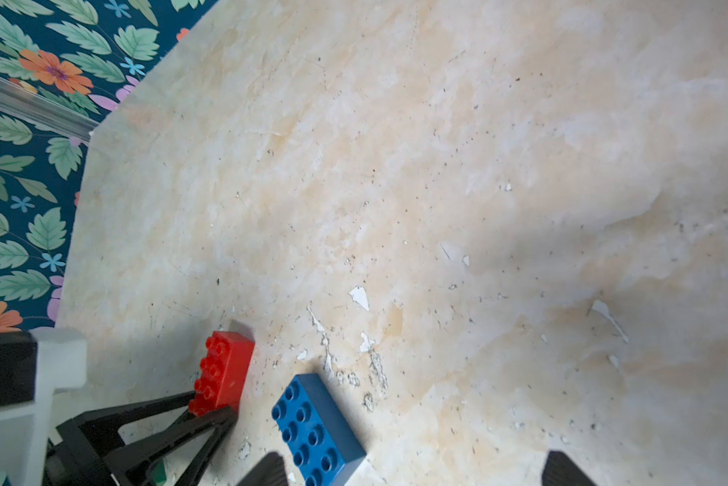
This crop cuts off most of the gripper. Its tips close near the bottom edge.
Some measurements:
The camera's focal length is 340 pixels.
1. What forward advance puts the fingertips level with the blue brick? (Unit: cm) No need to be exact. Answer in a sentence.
Along the tool axis, the blue brick sits beyond the tool tip by 7 cm.
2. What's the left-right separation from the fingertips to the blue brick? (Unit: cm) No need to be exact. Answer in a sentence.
Seen from the wrist camera, the blue brick is offset from the fingertips by 5 cm to the left.
